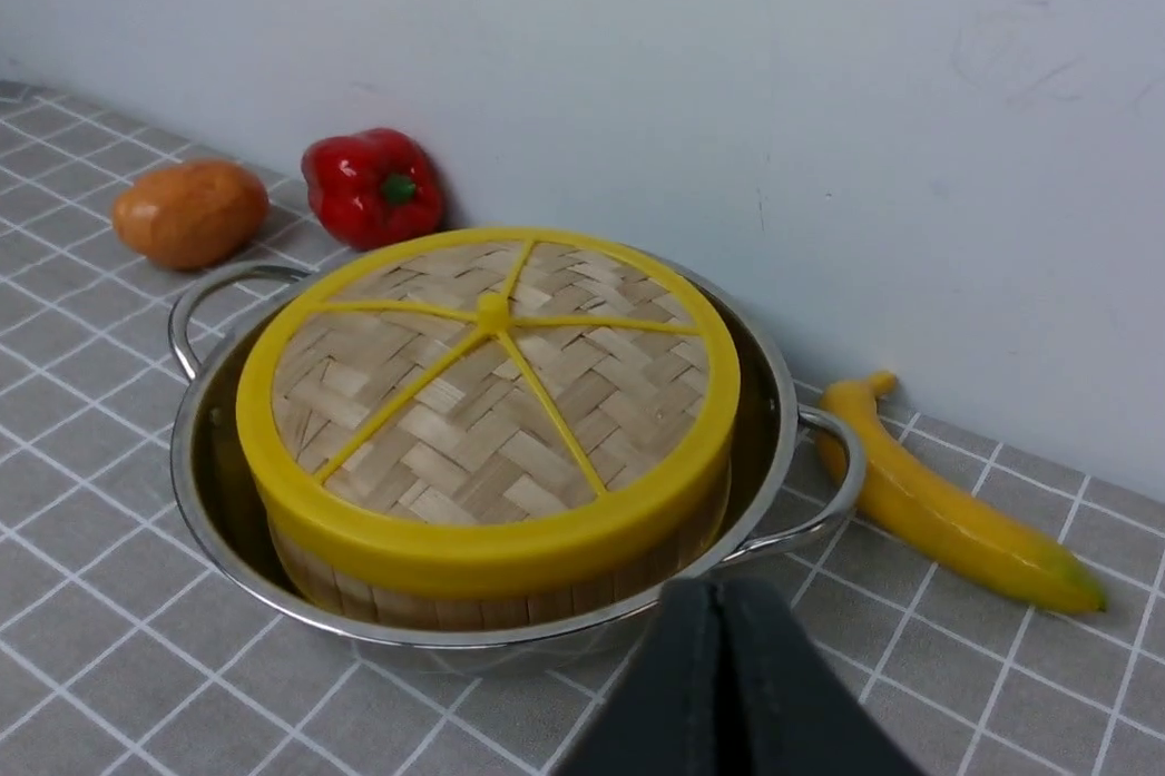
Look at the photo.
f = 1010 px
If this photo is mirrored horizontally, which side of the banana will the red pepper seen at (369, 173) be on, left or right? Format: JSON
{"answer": "right"}

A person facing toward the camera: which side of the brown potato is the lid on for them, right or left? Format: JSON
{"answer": "left"}

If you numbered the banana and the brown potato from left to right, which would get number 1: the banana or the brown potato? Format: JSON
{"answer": "the brown potato"}

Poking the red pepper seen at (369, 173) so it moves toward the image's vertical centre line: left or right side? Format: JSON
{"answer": "left"}

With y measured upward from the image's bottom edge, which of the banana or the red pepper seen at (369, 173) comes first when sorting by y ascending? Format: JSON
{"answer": "the banana"}

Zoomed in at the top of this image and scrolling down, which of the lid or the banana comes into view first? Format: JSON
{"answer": "the lid"}

